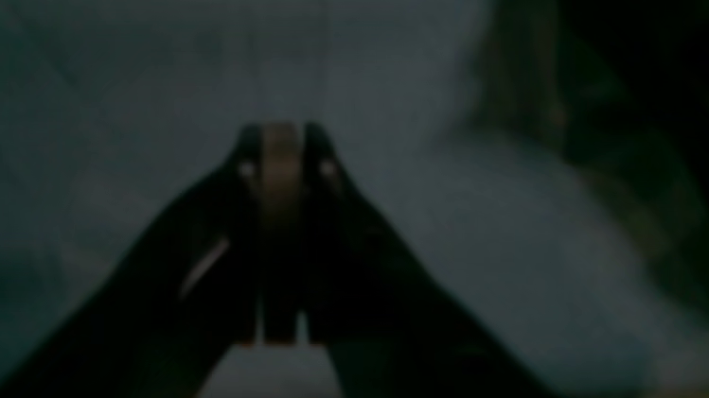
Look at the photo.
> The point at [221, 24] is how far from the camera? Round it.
About 20 cm.
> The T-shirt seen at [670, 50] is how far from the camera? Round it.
About 22 cm.
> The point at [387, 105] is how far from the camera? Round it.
About 21 cm.
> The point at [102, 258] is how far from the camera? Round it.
About 18 cm.
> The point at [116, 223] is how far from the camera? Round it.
About 18 cm.
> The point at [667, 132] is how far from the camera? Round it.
About 22 cm.
